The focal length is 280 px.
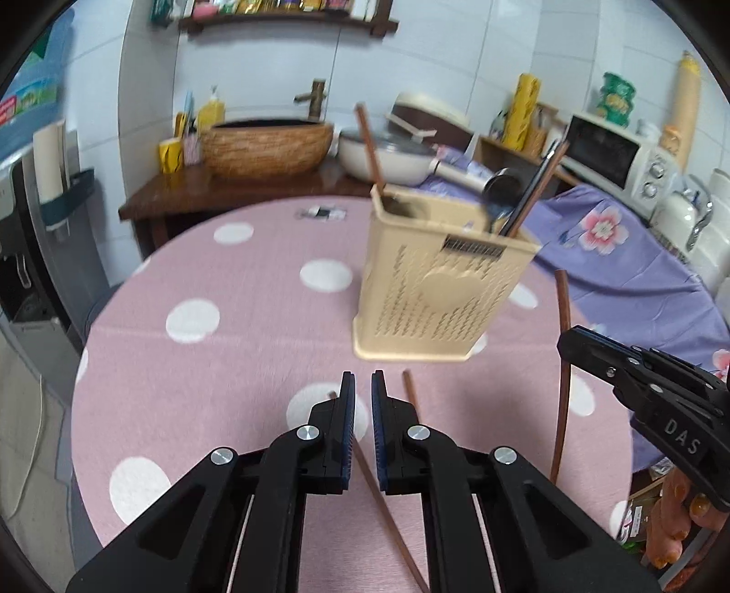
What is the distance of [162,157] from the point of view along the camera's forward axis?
62.3cm

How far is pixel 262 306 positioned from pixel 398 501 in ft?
0.822

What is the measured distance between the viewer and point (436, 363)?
293 millimetres

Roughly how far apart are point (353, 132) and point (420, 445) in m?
0.795

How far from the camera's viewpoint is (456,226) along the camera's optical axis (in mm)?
254

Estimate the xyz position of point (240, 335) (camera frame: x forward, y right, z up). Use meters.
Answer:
(0.278, -0.132, -0.030)

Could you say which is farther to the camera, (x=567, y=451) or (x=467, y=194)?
(x=467, y=194)

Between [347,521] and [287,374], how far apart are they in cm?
14.5

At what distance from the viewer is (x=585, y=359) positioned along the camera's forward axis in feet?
0.370

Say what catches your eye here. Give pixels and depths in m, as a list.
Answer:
- table [219, 365]: 0.245 m

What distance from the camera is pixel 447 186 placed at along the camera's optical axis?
0.700 meters

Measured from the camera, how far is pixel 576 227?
626 millimetres

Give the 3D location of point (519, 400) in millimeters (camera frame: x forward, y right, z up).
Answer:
(267, 173, -105)

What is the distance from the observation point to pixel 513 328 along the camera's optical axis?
1.173 ft

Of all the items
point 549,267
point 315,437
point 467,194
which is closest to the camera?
point 315,437

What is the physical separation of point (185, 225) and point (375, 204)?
0.659 metres

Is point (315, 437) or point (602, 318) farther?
point (602, 318)

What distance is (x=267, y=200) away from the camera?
59.0 cm
